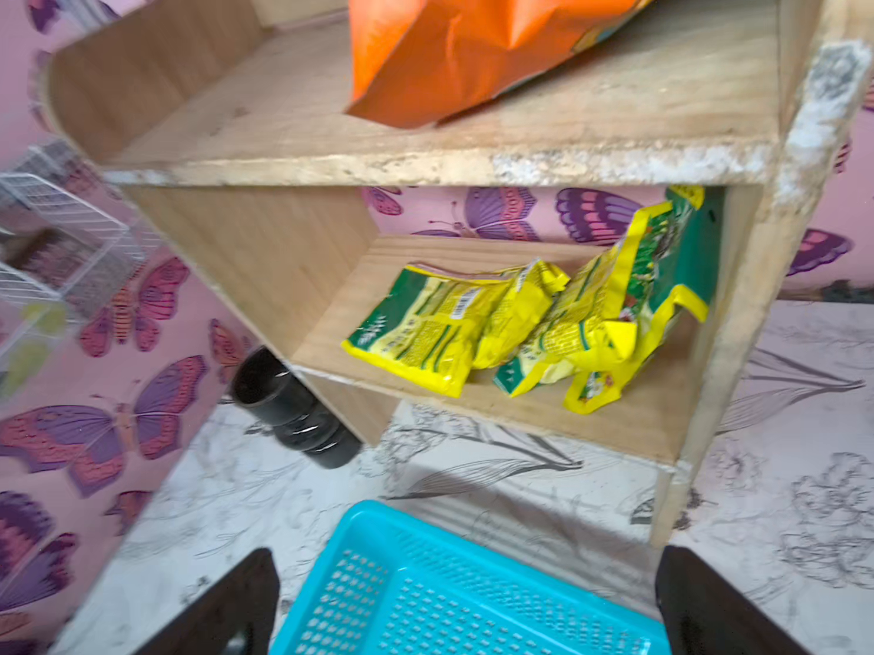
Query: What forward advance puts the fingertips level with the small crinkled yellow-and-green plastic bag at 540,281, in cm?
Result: 23.2 centimetres forward.
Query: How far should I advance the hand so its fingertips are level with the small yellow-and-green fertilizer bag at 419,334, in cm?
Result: Approx. 26.8 centimetres.
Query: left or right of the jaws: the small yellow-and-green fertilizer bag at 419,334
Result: Left for the small yellow-and-green fertilizer bag at 419,334.
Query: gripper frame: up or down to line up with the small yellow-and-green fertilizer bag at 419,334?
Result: You'd move down.
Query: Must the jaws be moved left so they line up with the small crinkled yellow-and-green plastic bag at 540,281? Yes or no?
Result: No.
